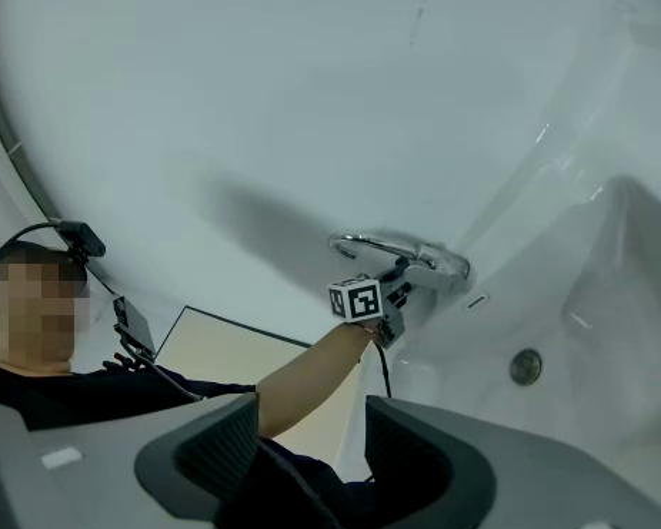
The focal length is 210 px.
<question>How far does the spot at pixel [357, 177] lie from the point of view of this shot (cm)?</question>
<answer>~39.9 centimeters</answer>
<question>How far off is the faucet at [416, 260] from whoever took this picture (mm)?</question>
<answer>~410 millimeters</answer>
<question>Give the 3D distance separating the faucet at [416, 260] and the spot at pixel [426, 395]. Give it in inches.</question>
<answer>~21.9 inches</answer>
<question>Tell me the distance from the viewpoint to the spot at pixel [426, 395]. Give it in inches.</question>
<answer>~25.6 inches</answer>
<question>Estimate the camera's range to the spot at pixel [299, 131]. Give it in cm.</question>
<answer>~36.0 centimeters</answer>
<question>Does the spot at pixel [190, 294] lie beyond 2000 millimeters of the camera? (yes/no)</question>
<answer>no</answer>
